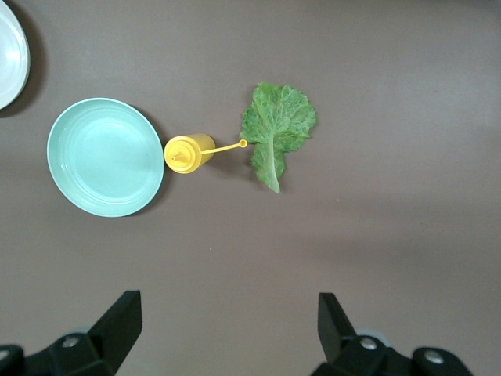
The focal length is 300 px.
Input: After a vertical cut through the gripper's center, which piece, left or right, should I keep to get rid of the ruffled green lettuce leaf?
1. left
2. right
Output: 1
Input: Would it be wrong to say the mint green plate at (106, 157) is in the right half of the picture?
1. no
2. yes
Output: 2
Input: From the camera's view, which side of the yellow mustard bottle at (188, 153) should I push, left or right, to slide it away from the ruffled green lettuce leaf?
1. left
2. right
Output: 2
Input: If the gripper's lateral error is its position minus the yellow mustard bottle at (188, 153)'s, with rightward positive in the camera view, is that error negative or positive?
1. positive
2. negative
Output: 1
